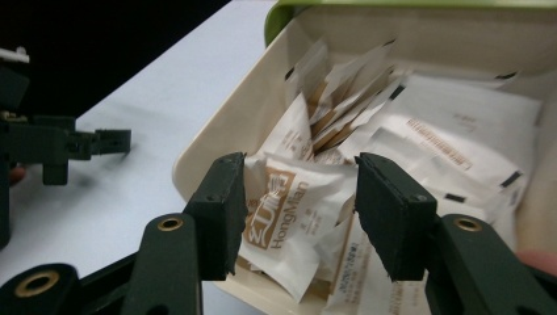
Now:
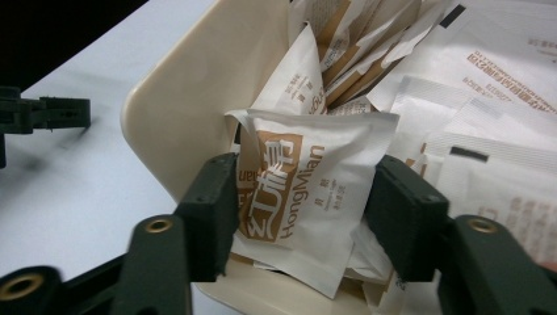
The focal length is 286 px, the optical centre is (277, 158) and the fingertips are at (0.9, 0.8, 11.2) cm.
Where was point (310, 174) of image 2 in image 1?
[298, 202]
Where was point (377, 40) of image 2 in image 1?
[349, 107]
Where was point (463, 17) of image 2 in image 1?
[403, 94]
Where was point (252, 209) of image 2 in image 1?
[254, 220]
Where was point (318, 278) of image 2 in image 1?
[293, 286]
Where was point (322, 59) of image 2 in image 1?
[312, 116]
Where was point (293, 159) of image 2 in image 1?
[285, 188]
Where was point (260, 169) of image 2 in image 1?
[263, 194]
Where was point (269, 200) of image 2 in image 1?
[266, 215]
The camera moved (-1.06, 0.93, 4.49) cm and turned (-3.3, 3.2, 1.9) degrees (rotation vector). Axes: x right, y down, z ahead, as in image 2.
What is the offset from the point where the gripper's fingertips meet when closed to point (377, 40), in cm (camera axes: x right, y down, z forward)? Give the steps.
In image 1: (349, 107)
Lens distortion: small
Without the rotation = (349, 107) rotated by (3.3, -3.2, -1.9) degrees = (331, 88)
Shift in y = 88 − 40 = 48 px
Pixels from centre = 88 − 158 = -70 px
Depth = (focal length × move down − pixels from centre × move ahead) ÷ shift = (286 × 0.93 − (-70) × 4.49) ÷ 48 = (265.98 − (-314.3)) ÷ 48 = 580.28 ÷ 48 = 12.1 cm
Right of the camera = (x − centre x) × depth ÷ focal length = (377 − 277) × 12.1 ÷ 286 = 4.2 cm
Down from the camera = (y − centre y) × depth ÷ focal length = (40 − 158) × 12.1 ÷ 286 = -5.0 cm
Offset = (right, down, depth) − fingertips = (4.2, -5.0, 12.1) − (0.9, 0.8, 11.2) = (3.3, -5.8, 0.9) cm
Between the fingers? no
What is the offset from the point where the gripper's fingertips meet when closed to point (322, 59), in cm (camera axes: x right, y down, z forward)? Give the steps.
In image 1: (312, 116)
Lens distortion: small
Without the rotation = (312, 116) rotated by (3.3, -3.2, -1.9) degrees = (294, 98)
Shift in y = 98 − 59 = 39 px
Pixels from centre = 98 − 158 = -60 px
Depth = (focal length × move down − pixels from centre × move ahead) ÷ shift = (286 × 0.93 − (-60) × 4.49) ÷ 39 = (265.98 − (-269.4)) ÷ 39 = 535.38 ÷ 39 = 13.7 cm
Right of the camera = (x − centre x) × depth ÷ focal length = (322 − 277) × 13.7 ÷ 286 = 2.2 cm
Down from the camera = (y − centre y) × depth ÷ focal length = (59 − 158) × 13.7 ÷ 286 = -4.7 cm
Offset = (right, down, depth) − fingertips = (2.2, -4.7, 13.7) − (0.9, 0.8, 11.2) = (1.3, -5.5, 2.5) cm
Between the fingers? no
